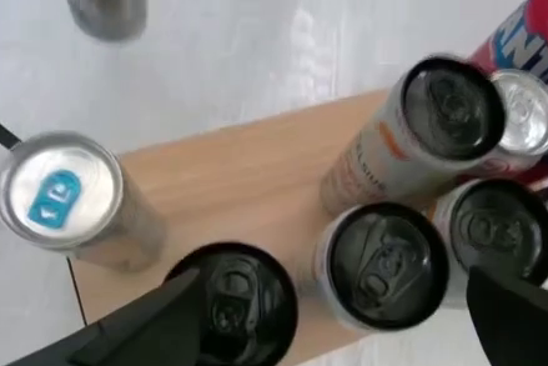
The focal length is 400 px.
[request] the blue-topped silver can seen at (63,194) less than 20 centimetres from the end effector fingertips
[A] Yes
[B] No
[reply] A
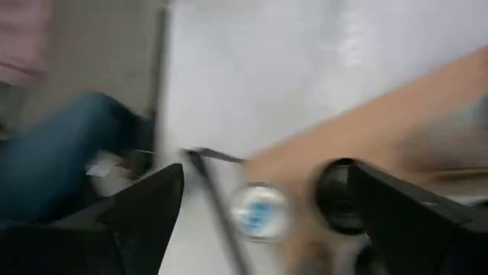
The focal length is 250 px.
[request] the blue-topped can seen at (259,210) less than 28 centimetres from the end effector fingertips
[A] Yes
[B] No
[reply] A
